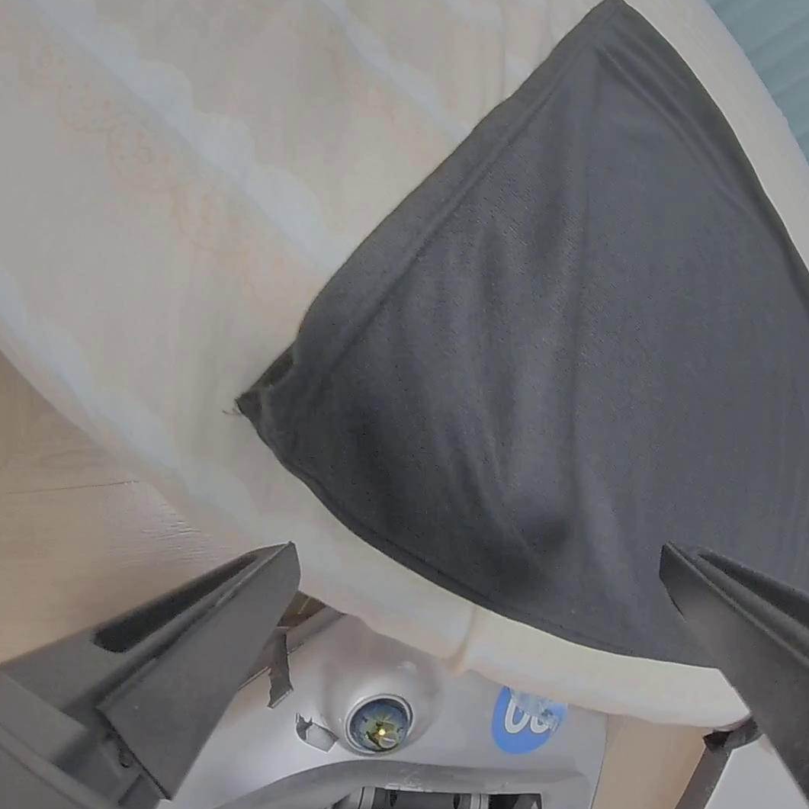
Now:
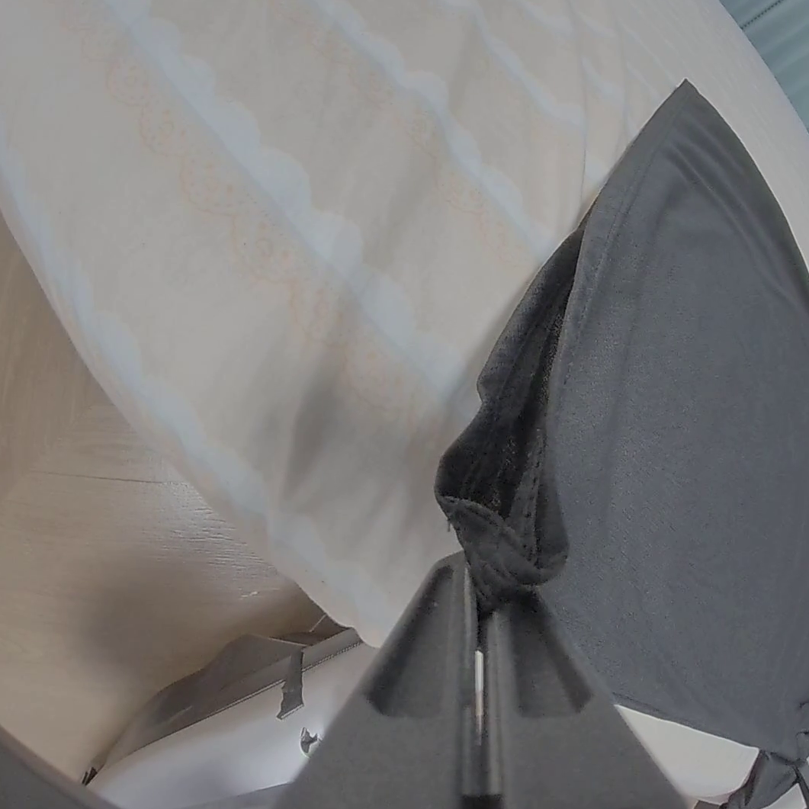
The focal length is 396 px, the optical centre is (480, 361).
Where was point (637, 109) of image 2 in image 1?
[562, 14]
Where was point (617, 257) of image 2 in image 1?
[550, 147]
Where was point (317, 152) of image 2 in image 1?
[202, 58]
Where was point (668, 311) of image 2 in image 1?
[614, 206]
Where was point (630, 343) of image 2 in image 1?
[576, 236]
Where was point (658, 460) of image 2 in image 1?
[623, 361]
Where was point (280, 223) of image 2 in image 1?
[162, 132]
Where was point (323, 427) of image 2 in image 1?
[224, 348]
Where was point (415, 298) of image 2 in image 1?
[319, 195]
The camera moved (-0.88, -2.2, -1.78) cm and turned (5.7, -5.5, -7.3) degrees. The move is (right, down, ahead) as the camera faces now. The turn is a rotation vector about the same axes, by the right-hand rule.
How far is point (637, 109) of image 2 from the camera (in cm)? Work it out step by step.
Match in image 1: (562, 14)
Lens distortion: too large to triangulate
Estimated depth: about 24.8 cm
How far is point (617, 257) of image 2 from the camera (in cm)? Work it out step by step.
Match in image 1: (550, 147)
Lens distortion: too large to triangulate
Estimated depth: about 18.2 cm
